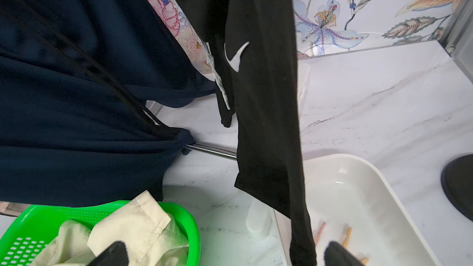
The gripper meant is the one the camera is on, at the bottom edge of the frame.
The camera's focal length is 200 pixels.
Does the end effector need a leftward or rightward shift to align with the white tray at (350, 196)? right
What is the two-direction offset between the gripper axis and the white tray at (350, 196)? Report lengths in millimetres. right by 208 millimetres and down by 142 millimetres
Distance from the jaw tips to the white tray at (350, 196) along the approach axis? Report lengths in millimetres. 201 millimetres
